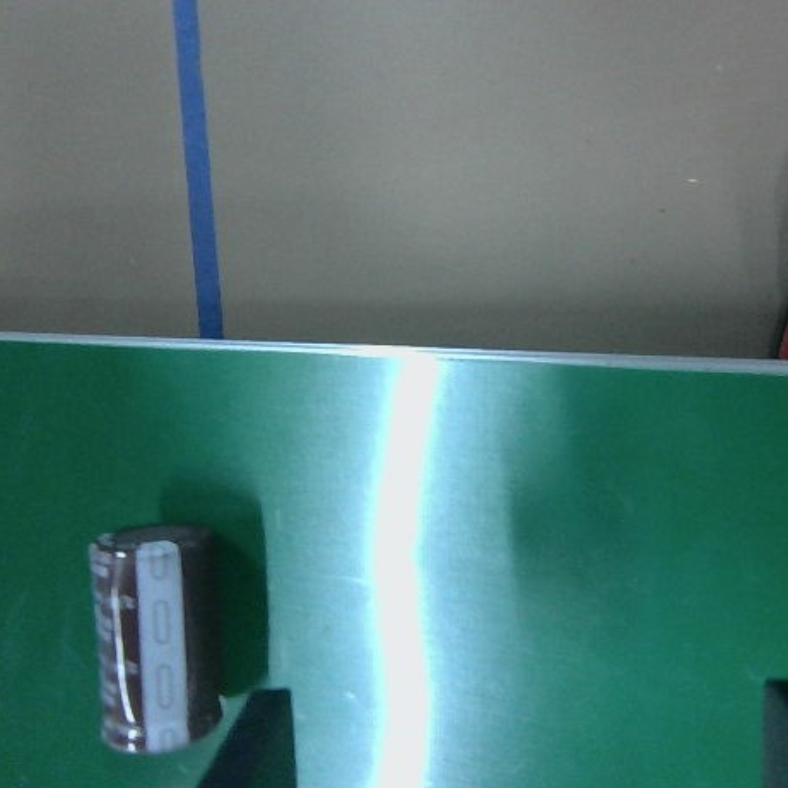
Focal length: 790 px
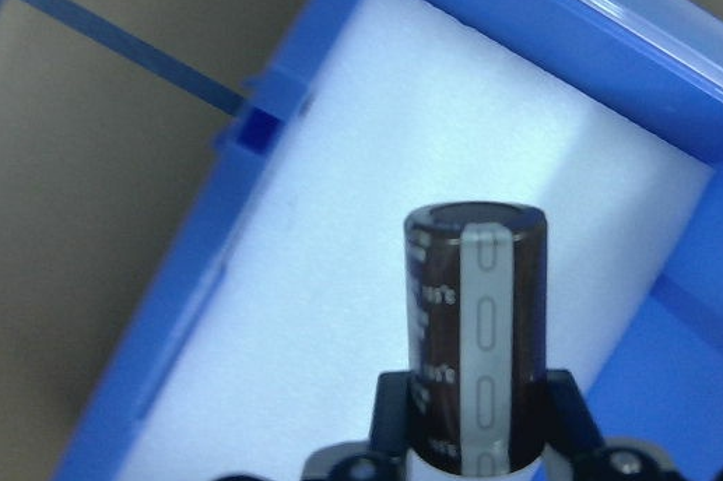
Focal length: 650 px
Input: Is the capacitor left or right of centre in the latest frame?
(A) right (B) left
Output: (A) right
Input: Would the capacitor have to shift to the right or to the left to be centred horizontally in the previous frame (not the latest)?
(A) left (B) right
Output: (B) right
